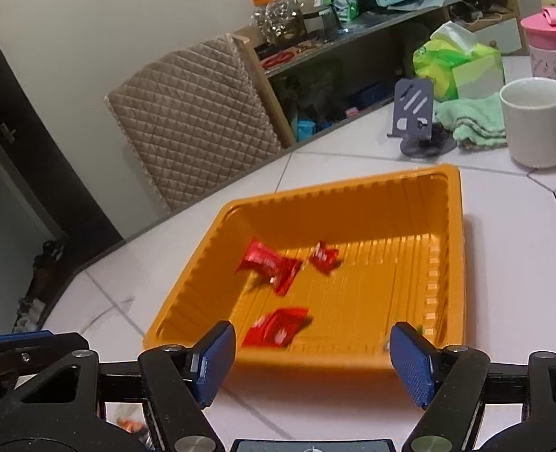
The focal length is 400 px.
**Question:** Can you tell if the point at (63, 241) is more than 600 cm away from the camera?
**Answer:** no

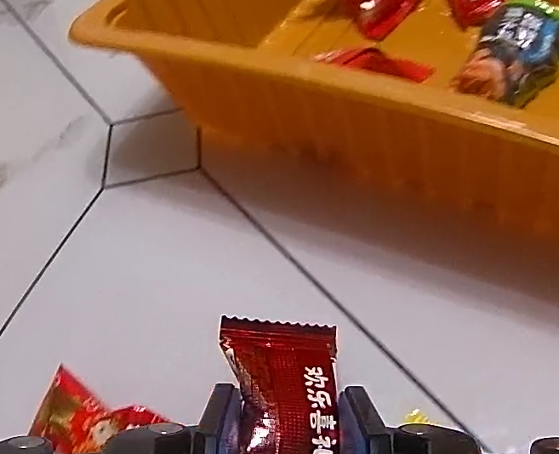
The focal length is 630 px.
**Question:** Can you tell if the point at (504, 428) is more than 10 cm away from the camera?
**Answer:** yes

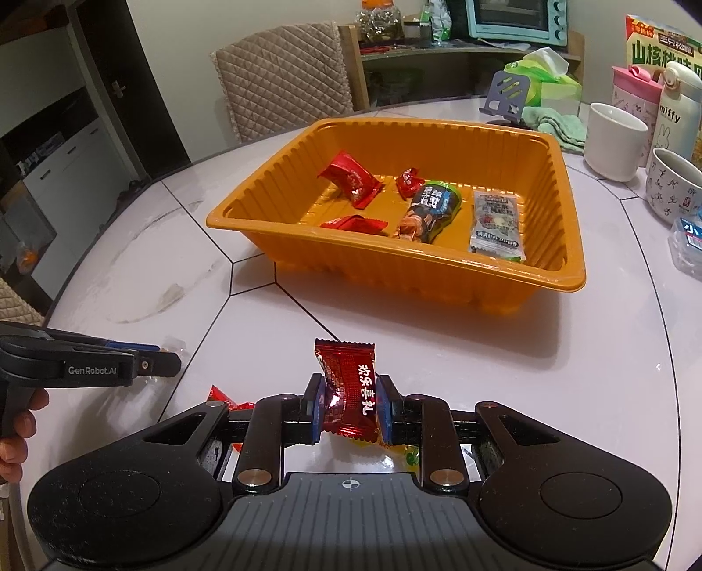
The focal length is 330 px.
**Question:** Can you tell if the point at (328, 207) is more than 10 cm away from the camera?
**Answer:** yes

